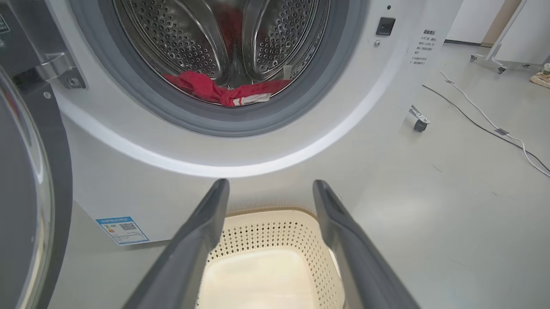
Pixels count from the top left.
Which lies at a shorter distance from the camera: pixel (386, 36) or pixel (198, 51)? Answer in a sentence.
=> Checking pixel (386, 36) against pixel (198, 51), the one with less depth is pixel (386, 36).
How long would a straight line from pixel (386, 36) to pixel (198, 51) be? Answer in a sentence.
=> Pixel (386, 36) and pixel (198, 51) are 46.9 centimeters apart.
Given 30 centimeters, is pixel (374, 159) nearer the camera than that? Reply YES or NO.
=> NO
Straight-line distance, pixel (374, 159) to pixel (316, 239)? Answer in a sentence.
=> distance from pixel (374, 159) to pixel (316, 239) is roughly 19.2 centimeters
Seen from the camera, which is farther off, pixel (316, 239) or pixel (293, 125)? Answer in a sentence.
=> Of pixel (316, 239) and pixel (293, 125), the more remote from the camera is pixel (316, 239).
Guess how far pixel (378, 127) is from the lens. Answer in a sentence.
=> In this image, the depth of pixel (378, 127) is roughly 35.1 centimeters.
From the camera, how far is pixel (397, 201)? Answer in a sentence.
=> The camera is separated from pixel (397, 201) by 62.9 centimeters.
